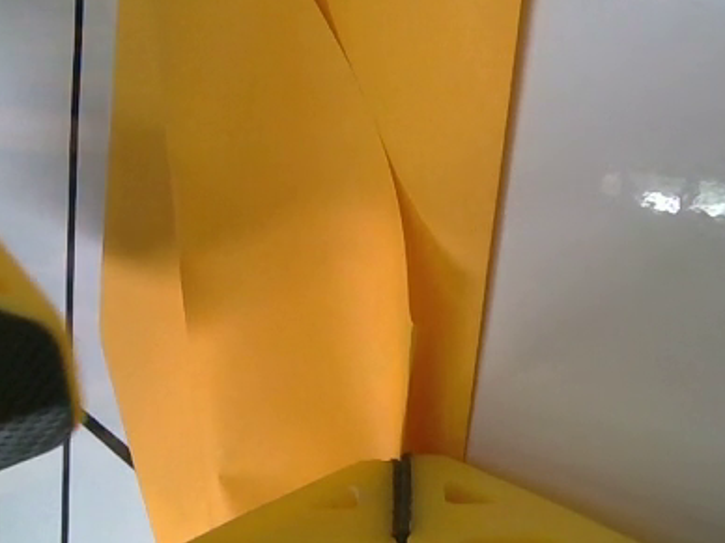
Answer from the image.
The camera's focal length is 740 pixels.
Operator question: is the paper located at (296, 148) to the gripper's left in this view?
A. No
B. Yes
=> B. Yes
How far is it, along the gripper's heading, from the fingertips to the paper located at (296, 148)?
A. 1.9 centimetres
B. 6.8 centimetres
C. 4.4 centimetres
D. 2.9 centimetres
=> D. 2.9 centimetres
